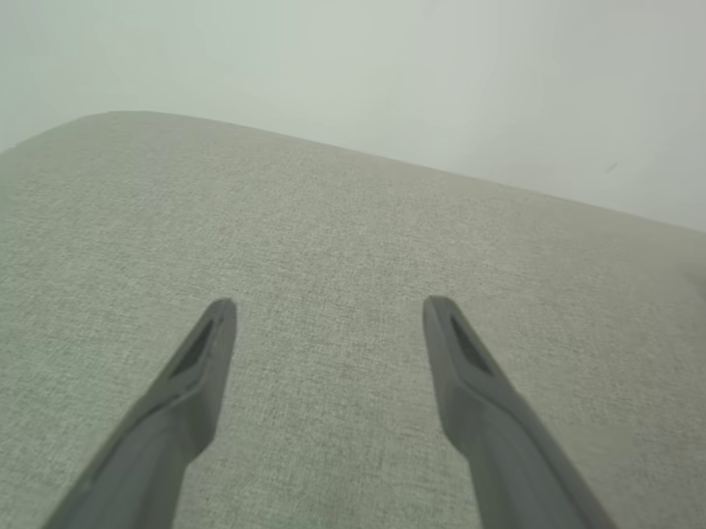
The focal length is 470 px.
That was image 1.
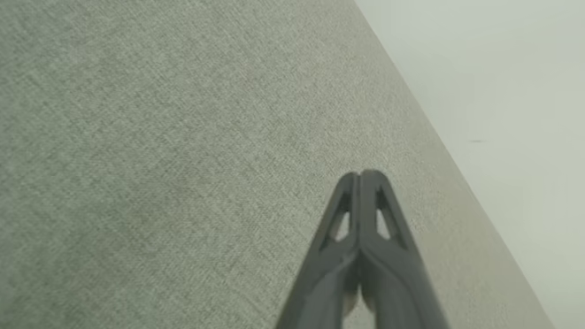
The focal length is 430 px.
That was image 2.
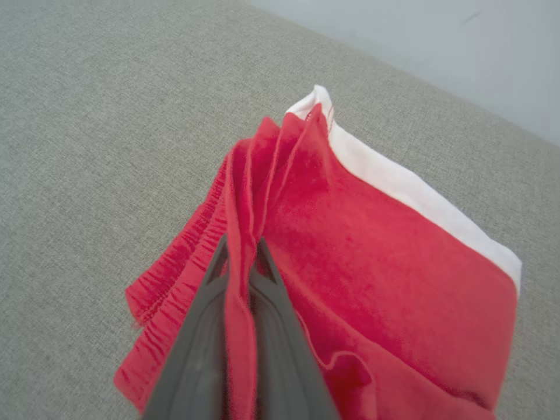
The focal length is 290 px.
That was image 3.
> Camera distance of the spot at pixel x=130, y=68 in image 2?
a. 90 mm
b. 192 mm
b
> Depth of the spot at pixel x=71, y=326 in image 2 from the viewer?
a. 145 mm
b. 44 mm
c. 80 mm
a
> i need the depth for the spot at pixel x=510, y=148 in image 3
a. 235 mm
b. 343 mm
a
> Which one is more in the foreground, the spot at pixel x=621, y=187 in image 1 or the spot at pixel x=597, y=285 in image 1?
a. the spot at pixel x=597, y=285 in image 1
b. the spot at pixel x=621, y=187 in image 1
a
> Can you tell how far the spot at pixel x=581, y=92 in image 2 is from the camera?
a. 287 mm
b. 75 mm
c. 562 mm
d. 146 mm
c
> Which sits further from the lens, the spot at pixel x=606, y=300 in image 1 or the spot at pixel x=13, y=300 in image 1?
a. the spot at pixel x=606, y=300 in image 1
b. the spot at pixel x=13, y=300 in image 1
a
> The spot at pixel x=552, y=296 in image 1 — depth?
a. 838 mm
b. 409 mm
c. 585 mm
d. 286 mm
d
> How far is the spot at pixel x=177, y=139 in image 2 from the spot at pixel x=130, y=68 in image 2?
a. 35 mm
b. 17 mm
a
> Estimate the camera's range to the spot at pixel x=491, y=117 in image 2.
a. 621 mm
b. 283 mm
a
